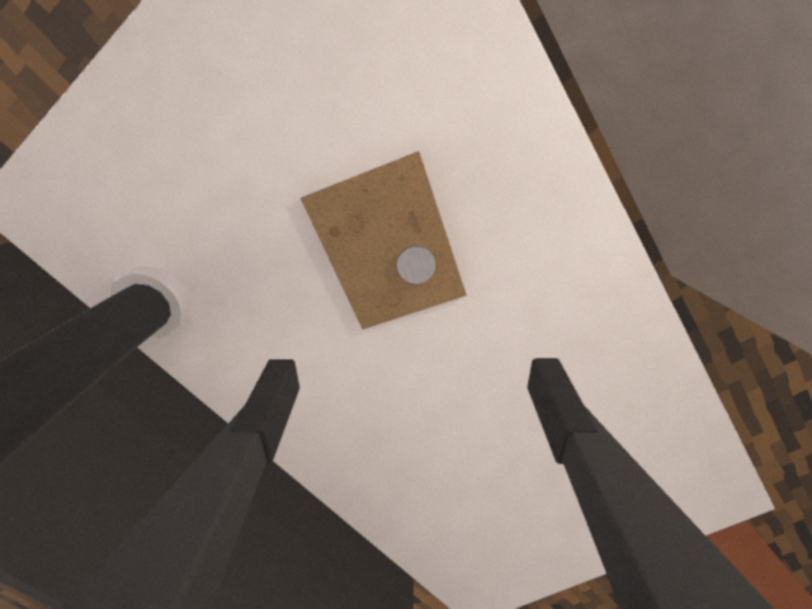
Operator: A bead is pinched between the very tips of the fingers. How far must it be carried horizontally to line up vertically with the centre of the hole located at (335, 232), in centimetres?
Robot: 9 cm.
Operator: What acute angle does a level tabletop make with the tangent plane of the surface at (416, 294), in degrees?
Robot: 0°.
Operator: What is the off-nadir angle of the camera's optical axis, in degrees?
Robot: 25°.
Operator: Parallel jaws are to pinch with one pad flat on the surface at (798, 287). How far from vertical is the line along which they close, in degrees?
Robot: 90°.
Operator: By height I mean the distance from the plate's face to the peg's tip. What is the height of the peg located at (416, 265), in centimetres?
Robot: 1 cm.
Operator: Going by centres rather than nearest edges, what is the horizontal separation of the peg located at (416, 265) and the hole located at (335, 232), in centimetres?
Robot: 10 cm.
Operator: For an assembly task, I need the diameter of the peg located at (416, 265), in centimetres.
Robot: 4 cm.
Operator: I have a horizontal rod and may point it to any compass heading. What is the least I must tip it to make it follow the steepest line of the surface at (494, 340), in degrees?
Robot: 0°.
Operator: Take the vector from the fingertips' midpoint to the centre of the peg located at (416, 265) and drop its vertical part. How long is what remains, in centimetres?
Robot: 7 cm.
